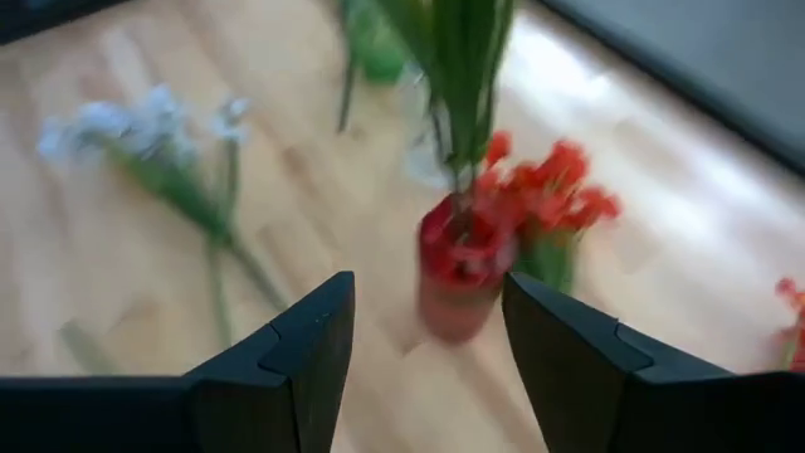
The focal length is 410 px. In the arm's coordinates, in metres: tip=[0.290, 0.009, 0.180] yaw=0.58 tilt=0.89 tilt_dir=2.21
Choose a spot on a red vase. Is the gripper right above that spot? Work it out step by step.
Red vase: at (458, 269)
Spot straight below the gripper: (439, 394)
Gap right in the picture ~ 0.012 m
Gap up in the picture ~ 0.041 m
Picture right, in the arm's axes = (cos(yaw), sin(yaw)) = (cos(0.58), sin(0.58)) = (0.836, 0.548)
Picture up, in the arm's axes = (-sin(yaw), cos(yaw)) = (-0.548, 0.836)
Move = gap right * picture right + gap up * picture up = 0.012 * (0.836, 0.548) + 0.041 * (-0.548, 0.836) = (-0.012, 0.041) m
New position = tip + move = (0.290, 0.009) + (-0.012, 0.041) = (0.278, 0.050) m
Distance to move = sqrt((-0.012)**2 + 0.041**2) = 0.043 m
Lined up (within 0.02 m)? 0.043 >= 0.02, so no
